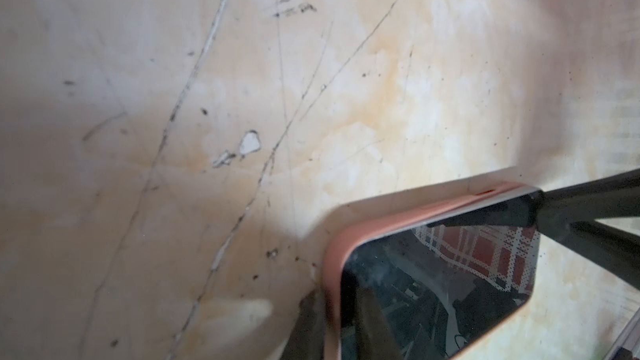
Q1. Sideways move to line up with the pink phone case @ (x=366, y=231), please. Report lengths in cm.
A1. 1.1 right

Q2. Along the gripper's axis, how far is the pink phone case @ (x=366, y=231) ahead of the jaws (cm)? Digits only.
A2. 1.5

